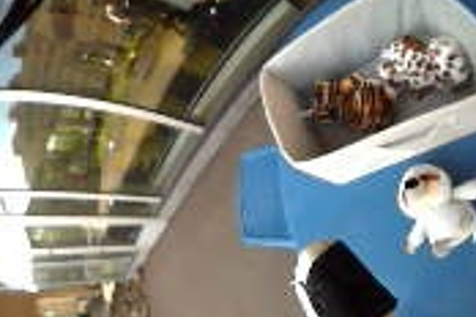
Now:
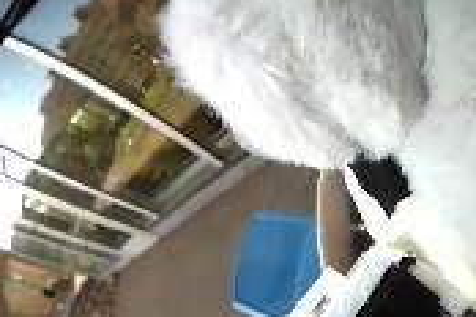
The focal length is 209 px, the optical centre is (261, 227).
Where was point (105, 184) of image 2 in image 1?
[102, 186]
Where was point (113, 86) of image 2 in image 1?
[78, 93]
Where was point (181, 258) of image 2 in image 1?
[193, 229]
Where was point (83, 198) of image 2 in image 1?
[86, 207]
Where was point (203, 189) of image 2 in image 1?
[194, 158]
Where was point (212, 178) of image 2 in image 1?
[199, 145]
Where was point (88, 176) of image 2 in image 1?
[84, 184]
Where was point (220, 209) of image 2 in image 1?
[214, 171]
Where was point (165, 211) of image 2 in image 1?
[166, 191]
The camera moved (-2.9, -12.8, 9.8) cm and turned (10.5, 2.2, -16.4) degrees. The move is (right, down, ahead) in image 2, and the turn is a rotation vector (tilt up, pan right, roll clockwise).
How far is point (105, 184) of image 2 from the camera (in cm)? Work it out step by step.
Same point in image 1: (102, 186)
Lens distortion: too large to triangulate
Estimated depth ≈ 178.8 cm
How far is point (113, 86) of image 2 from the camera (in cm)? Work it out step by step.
Same point in image 1: (78, 93)
Lens distortion: too large to triangulate
Estimated depth ≈ 98.7 cm
